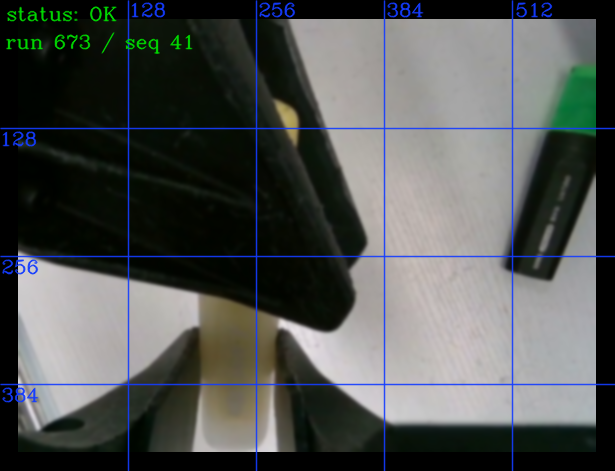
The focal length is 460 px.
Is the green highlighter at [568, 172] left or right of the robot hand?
right

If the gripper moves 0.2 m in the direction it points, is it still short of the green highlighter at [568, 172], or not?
no

